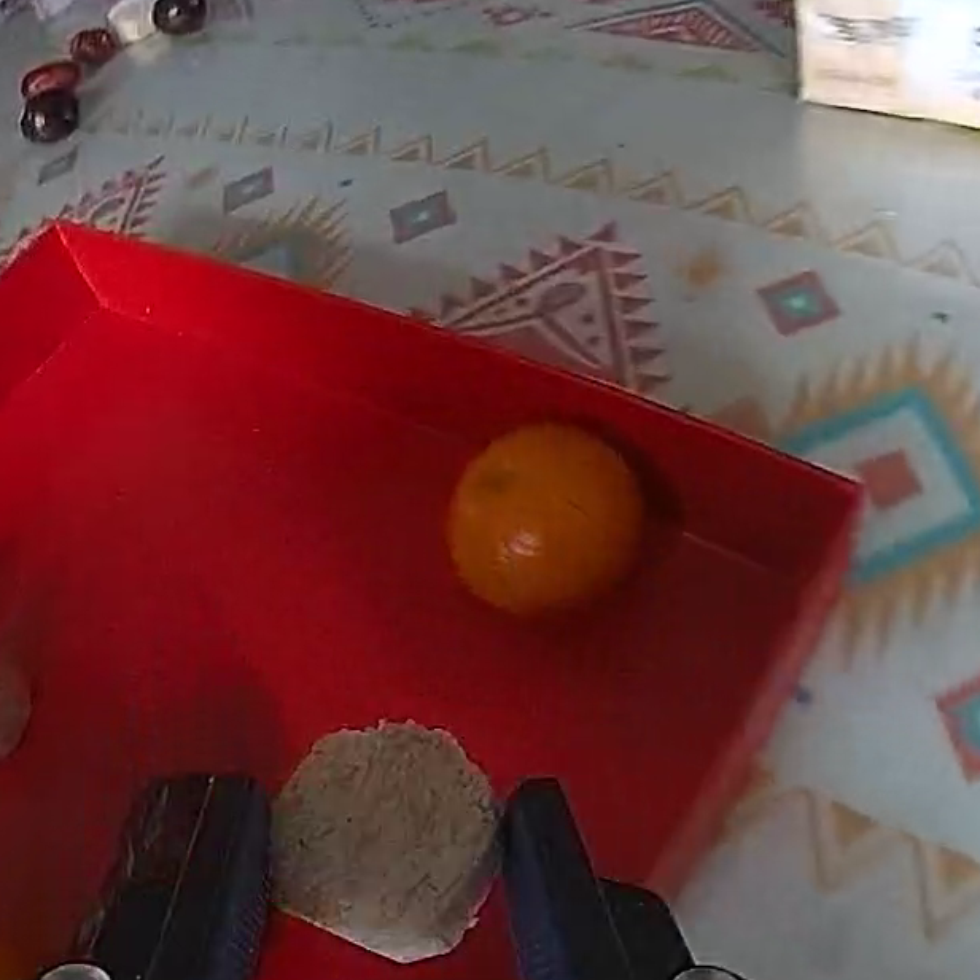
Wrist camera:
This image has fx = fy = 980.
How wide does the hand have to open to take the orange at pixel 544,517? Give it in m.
0.036
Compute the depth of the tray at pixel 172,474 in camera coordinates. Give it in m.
0.241
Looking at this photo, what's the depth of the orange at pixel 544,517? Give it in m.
0.167
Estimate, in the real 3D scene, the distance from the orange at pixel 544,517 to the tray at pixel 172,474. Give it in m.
0.110
